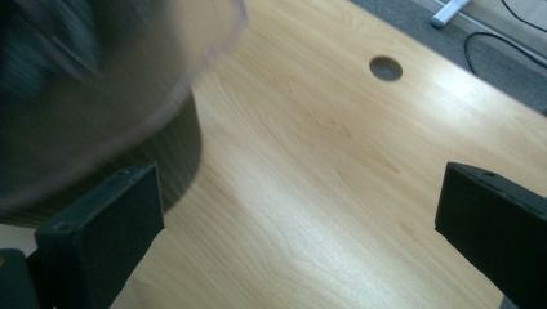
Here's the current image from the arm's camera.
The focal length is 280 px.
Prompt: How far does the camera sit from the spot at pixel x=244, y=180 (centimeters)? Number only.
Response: 32.5

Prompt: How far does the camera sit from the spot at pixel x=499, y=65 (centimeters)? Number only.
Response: 131.6

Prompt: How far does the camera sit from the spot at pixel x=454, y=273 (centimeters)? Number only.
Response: 29.6

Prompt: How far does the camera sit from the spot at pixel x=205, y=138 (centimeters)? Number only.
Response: 34.4

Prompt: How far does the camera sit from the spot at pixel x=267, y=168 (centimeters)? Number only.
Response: 33.2

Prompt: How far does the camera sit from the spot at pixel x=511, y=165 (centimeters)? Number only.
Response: 35.4

